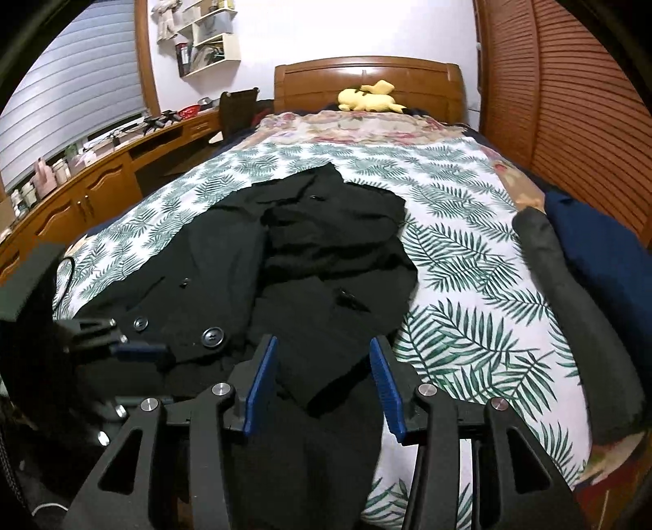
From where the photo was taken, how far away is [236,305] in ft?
0.841

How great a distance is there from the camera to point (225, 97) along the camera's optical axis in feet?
3.402

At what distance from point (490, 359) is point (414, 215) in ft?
0.982

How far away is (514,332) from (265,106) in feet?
6.181

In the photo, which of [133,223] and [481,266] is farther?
[133,223]

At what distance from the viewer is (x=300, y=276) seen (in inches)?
11.92

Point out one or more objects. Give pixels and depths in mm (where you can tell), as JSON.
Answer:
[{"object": "coat", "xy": [326, 245], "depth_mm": 319}, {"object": "louvred wardrobe", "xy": [571, 102]}, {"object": "wooden desk", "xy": [102, 179]}, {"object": "yellow plush toy", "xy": [369, 100], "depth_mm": 1233}, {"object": "wooden headboard", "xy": [367, 73], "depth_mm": 1321}]

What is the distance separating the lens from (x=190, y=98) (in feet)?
5.193

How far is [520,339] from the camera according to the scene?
7.99 inches

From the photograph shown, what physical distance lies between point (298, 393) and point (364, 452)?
6.7 cm

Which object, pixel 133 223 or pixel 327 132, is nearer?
pixel 133 223

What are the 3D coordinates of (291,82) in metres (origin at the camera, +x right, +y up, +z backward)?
(-0.233, 1.401, -1.435)

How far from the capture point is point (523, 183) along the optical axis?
1.514 ft

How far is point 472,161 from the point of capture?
1.967ft

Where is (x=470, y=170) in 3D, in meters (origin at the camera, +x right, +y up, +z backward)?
(0.395, 0.292, -0.566)

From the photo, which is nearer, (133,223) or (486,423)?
(486,423)

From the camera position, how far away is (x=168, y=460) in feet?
0.176

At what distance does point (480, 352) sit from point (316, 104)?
5.913 ft
